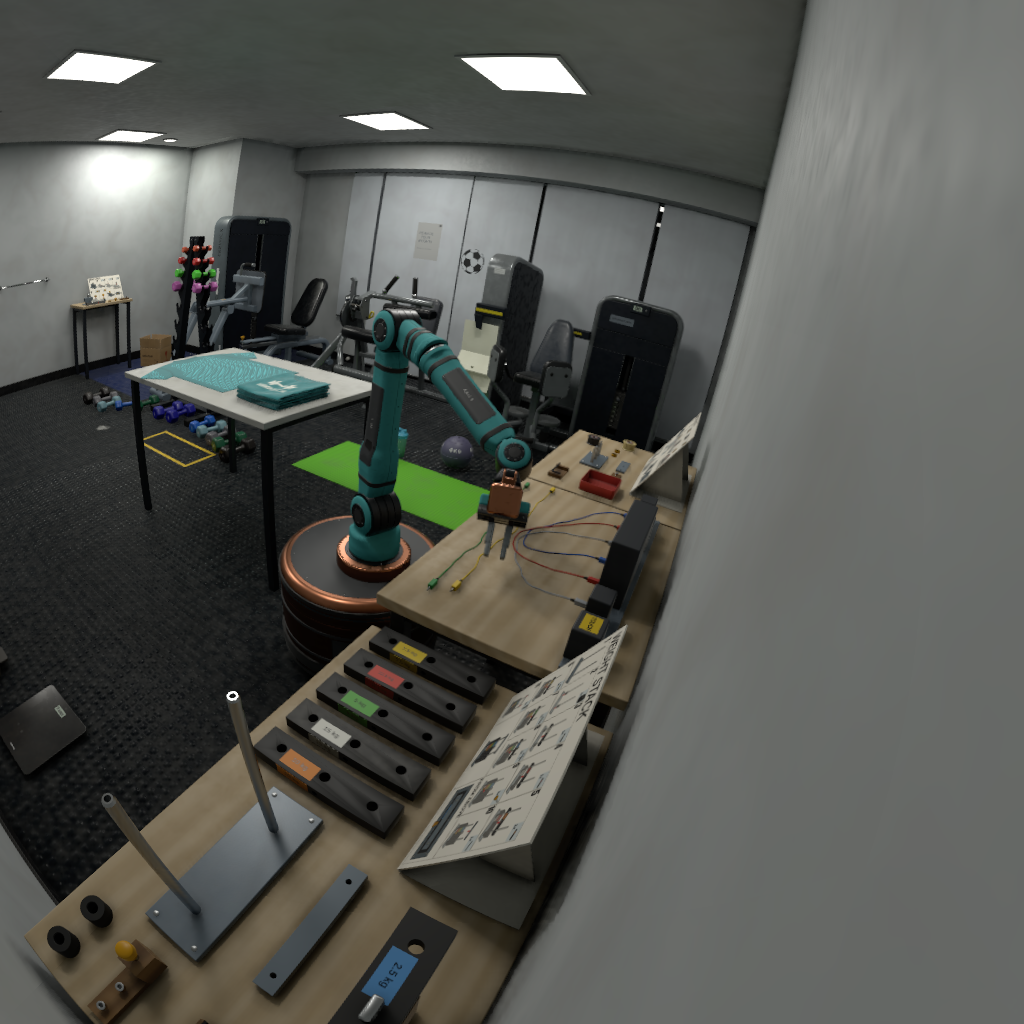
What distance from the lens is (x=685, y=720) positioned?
31.4cm

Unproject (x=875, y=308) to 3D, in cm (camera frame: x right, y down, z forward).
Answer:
(15.0, -8.4, 16.9)

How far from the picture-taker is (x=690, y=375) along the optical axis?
4.456 metres

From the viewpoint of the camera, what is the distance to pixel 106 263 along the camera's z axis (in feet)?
13.576

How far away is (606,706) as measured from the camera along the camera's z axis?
0.947m

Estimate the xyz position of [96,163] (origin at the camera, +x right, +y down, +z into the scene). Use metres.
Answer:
(-4.402, -3.692, 3.413)

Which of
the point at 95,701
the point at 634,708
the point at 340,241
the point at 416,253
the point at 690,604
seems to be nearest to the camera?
the point at 690,604

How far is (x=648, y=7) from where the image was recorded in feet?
4.071

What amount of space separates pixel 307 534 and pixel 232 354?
57.67 inches

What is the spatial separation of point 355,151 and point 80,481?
4422 millimetres

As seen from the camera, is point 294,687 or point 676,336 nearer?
point 294,687

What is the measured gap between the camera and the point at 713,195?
3.605 metres

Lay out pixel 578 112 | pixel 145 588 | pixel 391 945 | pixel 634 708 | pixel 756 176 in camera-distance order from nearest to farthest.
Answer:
pixel 391 945 → pixel 634 708 → pixel 145 588 → pixel 578 112 → pixel 756 176

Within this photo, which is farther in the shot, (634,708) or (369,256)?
(369,256)

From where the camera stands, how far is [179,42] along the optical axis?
1.551 metres

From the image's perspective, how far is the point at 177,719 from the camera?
4.728 ft

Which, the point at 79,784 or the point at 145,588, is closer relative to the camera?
the point at 79,784

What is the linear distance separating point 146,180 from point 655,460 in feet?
20.674

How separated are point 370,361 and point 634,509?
5.199 metres

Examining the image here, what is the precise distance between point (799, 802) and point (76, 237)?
6.588m

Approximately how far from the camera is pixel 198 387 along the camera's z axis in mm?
2011

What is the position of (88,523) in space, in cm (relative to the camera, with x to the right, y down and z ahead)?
(-232.5, 6.3, 222.1)

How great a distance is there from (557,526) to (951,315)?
1.337 metres
